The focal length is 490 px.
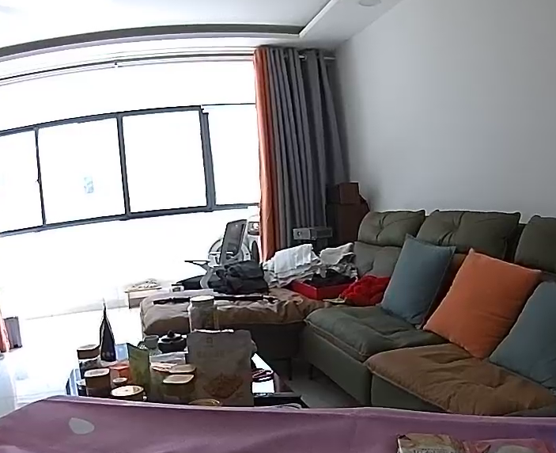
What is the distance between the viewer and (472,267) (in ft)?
6.11

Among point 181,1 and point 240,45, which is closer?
point 181,1

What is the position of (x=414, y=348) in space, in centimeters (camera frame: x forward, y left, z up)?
(172.1, -51.6, -42.6)

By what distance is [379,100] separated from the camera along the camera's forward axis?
3.45 m

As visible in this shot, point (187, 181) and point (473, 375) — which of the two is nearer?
point (473, 375)

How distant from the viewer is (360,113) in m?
3.75

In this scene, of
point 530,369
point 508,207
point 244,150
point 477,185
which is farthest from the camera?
point 244,150

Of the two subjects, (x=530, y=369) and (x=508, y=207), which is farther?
(x=508, y=207)

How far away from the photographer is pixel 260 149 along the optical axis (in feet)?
12.86

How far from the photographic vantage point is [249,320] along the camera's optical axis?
236.8cm

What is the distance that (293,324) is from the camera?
97.04 inches

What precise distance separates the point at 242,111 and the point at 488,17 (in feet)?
10.90

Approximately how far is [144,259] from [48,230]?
1.06 meters

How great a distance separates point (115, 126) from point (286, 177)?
2111 millimetres

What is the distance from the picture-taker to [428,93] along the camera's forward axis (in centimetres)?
282.9

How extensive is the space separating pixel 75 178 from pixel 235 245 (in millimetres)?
2203

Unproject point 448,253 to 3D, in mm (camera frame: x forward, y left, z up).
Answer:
(2097, -764, -82)

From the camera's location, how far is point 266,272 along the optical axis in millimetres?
3232

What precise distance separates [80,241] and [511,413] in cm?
451.0

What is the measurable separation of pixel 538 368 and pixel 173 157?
14.338ft

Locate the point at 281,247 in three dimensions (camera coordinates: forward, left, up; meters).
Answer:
(3.863, -0.031, -0.165)

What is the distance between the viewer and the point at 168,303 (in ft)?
8.86

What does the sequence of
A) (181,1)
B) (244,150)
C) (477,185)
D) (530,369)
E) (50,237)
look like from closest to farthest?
1. (530,369)
2. (477,185)
3. (181,1)
4. (50,237)
5. (244,150)
